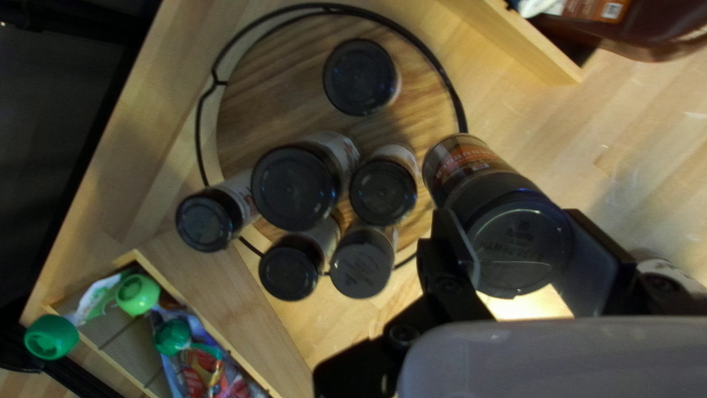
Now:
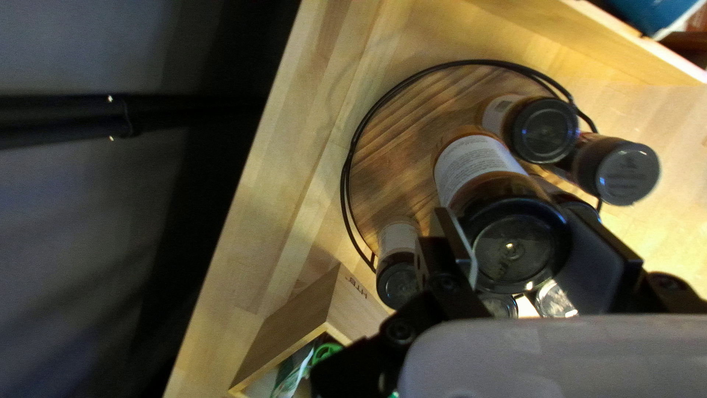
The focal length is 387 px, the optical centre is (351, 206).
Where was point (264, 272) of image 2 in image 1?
[133, 200]
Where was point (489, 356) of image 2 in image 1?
on the gripper
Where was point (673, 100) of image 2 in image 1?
[570, 107]
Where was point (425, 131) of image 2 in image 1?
[299, 80]
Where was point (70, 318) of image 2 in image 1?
out of view
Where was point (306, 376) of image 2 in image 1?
[94, 298]
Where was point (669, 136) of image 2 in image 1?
[560, 147]
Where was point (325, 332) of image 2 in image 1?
[135, 261]
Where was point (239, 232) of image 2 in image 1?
[113, 152]
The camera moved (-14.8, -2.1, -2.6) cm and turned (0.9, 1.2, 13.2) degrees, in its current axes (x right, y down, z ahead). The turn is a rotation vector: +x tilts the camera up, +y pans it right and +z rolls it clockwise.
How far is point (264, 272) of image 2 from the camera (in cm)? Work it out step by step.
In image 1: (133, 200)
Lens distortion: small
With the camera's turn undone = (133, 200) rotated by (-0.9, -1.2, -13.2) degrees = (127, 258)
Shift in x = 127 - 264 = -137 px
Pixels from centre = 127 - 351 = -224 px
Depth = (focal length × move right - pixels from centre × move ahead) / shift = (387 × (-14.8) - (-224) × (-2.6)) / (-137) = (-5727.6 - 582.4) / (-137) = -6310 / (-137) = 46.1 cm
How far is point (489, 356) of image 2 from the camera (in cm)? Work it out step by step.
In image 1: it moves with the camera, so can't triangulate
Depth by eye ≈ 7.4 cm
